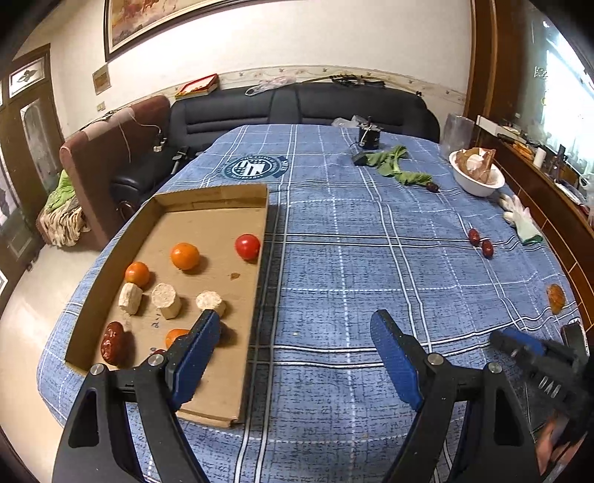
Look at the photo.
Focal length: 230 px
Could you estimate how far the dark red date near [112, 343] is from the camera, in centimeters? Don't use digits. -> sixteen centimetres
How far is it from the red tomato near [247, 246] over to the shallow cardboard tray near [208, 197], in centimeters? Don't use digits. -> fourteen centimetres
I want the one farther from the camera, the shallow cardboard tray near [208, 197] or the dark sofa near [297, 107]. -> the dark sofa
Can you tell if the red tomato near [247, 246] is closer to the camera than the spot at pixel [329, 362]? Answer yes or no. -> no
